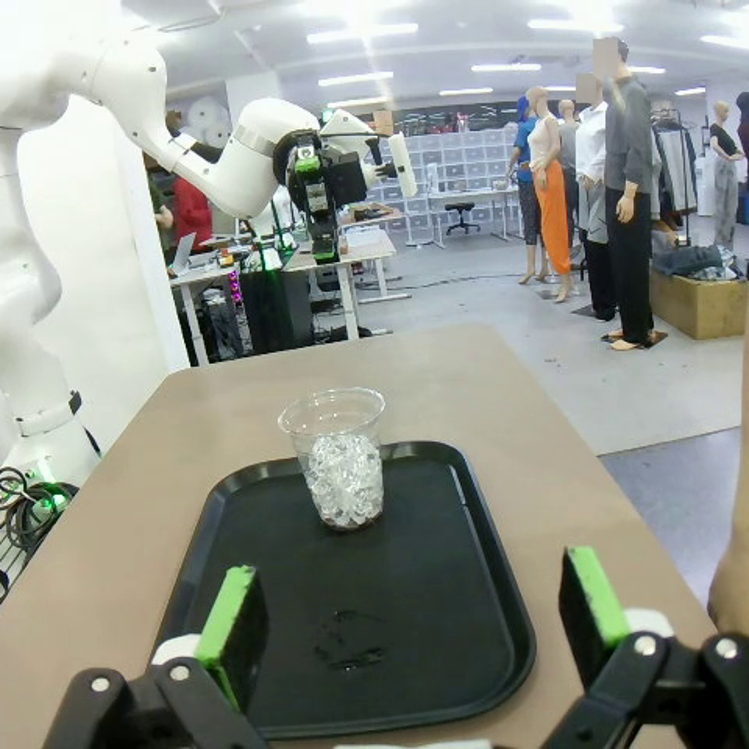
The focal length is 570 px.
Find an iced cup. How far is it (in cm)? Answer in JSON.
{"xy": [331, 425], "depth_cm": 47.1}
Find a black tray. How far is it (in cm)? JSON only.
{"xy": [401, 628], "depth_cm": 35.5}
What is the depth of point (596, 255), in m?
3.726
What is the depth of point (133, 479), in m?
0.637
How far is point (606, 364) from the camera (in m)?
3.101
